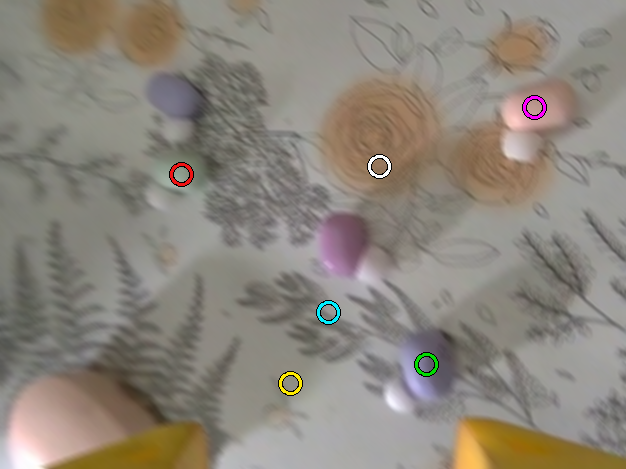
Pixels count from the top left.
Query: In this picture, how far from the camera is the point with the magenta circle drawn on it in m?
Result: ~0.173 m
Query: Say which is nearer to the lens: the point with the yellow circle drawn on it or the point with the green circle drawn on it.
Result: the point with the green circle drawn on it
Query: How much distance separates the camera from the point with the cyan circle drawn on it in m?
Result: ~0.205 m
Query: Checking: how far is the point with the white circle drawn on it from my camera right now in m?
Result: ~0.202 m
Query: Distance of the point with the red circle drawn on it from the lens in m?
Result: ~0.215 m
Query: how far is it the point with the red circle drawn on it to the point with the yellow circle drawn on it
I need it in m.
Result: ~0.085 m
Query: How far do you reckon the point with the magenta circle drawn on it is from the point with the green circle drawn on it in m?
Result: ~0.083 m
